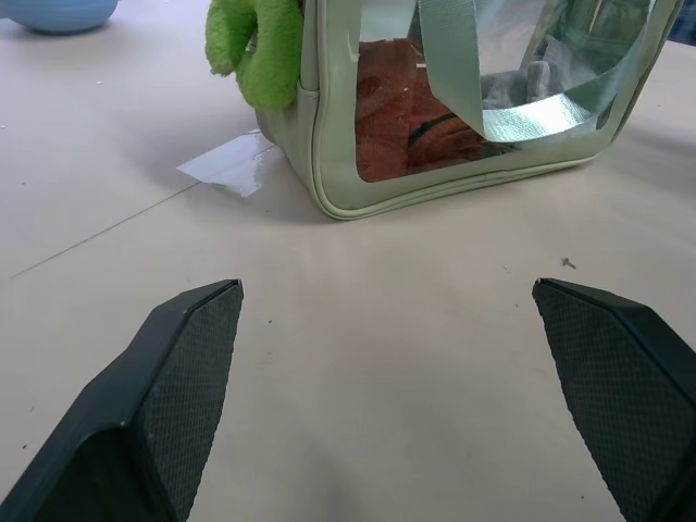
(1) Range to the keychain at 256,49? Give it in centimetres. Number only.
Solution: 20.6
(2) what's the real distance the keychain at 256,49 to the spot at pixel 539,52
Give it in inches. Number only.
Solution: 7.1
